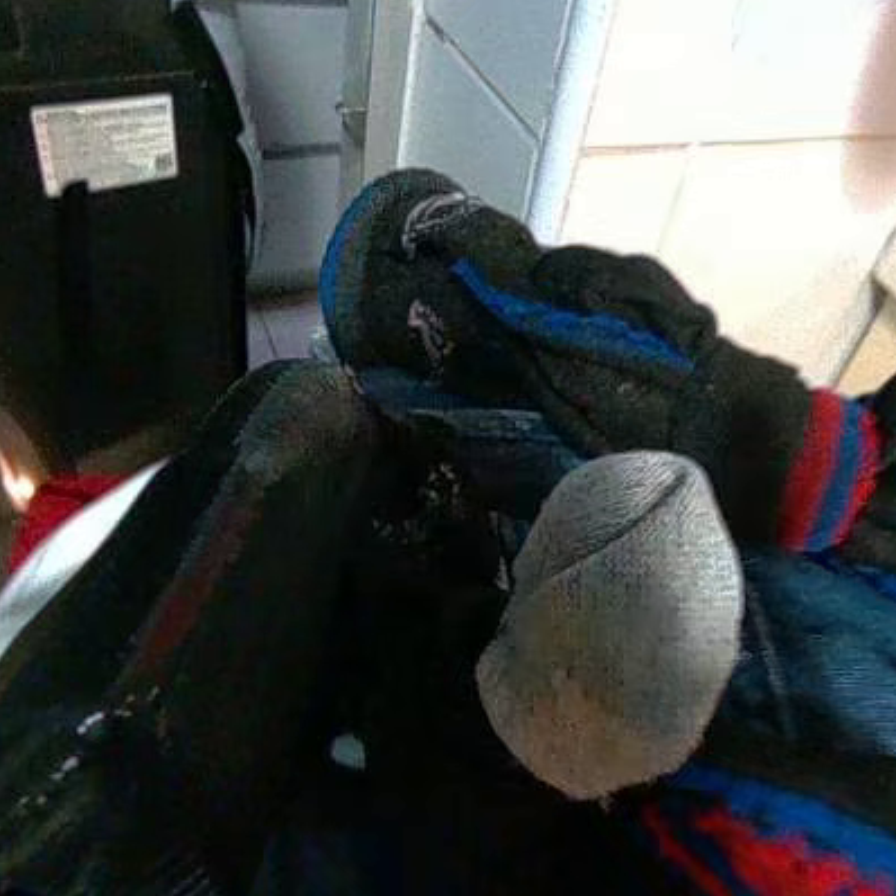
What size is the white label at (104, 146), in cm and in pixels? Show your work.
Physical span ≈ 4.9 cm
Endpoints: (100, 100), (109, 190)
Span in pixels = sqrt((109 - 100)^2 + (190 - 100)^2) = 90 px
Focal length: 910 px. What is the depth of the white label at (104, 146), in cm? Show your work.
Distance = focal length * physical span / span in pixels = 910 * 4.9 / 90 = 49.5 cm
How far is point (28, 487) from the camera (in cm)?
59.8
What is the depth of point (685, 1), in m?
0.331
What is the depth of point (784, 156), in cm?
41.0
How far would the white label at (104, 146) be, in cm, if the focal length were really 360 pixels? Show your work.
Distance = focal length * physical span / span in pixels = 360 * 4.9 / 90 = 19.6 cm
